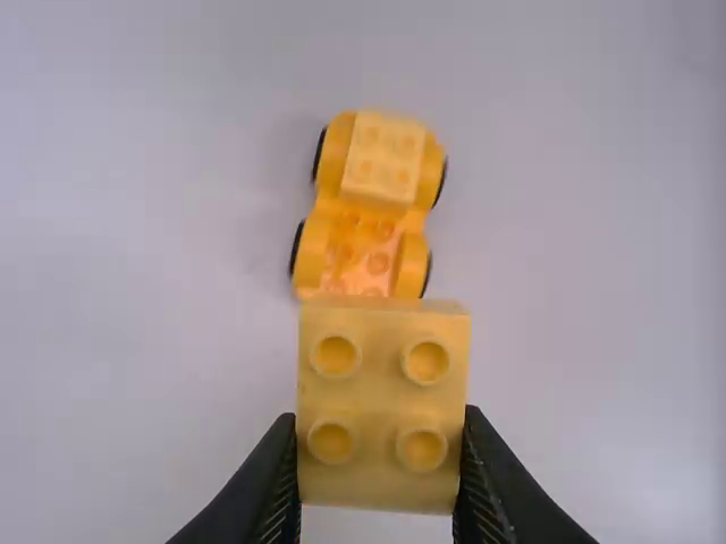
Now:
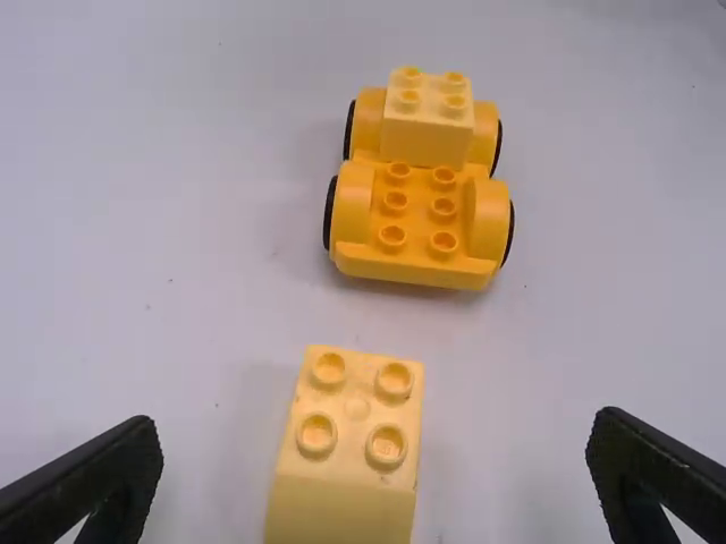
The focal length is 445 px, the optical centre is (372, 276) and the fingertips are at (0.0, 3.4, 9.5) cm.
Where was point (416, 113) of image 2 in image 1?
[369, 185]
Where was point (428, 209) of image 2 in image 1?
[368, 260]
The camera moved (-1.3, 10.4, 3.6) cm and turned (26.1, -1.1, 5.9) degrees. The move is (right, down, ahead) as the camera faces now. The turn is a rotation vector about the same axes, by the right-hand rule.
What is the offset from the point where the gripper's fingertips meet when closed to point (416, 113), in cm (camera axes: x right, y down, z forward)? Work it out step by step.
In image 1: (369, 185)
Lens distortion: small
With the camera's turn undone = (369, 185) rotated by (-26.1, 1.1, -5.9) degrees = (379, 391)
Parallax in y = 391 - 113 = 278 px
Pixels from centre = 391 - 276 = 115 px
Depth = (focal length × move down - pixels from centre × move ahead) / parallax = (445 × 10.4 - 115 × 3.6) / 278 = (4628 - 414) / 278 = 4214 / 278 = 15.2 cm
Right of the camera = (x - centre x) × depth / focal length = (416 - 372) × 15.2 / 445 = 1.5 cm
Down from the camera = (y - centre y) × depth / focal length = (113 - 276) × 15.2 / 445 = -5.6 cm
Offset = (right, down, depth) - fingertips = (1.5, -5.6, 15.2) - (0.0, 3.4, 9.5) = (1.5, -9.0, 5.7) cm
Between the fingers? no
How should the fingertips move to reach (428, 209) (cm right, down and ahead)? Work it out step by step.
In image 1: (368, 260)
Lens distortion: small
With the camera's turn undone = (368, 260) rotated by (-26.1, 1.1, -5.9) degrees = (386, 474)
Parallax in y = 474 - 209 = 265 px
Pixels from centre = 474 - 276 = 198 px
Depth = (focal length × move down - pixels from centre × move ahead) / parallax = (445 × 10.4 - 198 × 3.6) / 265 = (4628 - 712.8) / 265 = 3915.2 / 265 = 14.8 cm
Right of the camera = (x - centre x) × depth / focal length = (428 - 372) × 14.8 / 445 = 1.9 cm
Down from the camera = (y - centre y) × depth / focal length = (209 - 276) × 14.8 / 445 = -2.2 cm
Offset = (right, down, depth) - fingertips = (1.9, -2.2, 14.8) - (0.0, 3.4, 9.5) = (1.9, -5.6, 5.3) cm
Between the fingers? no
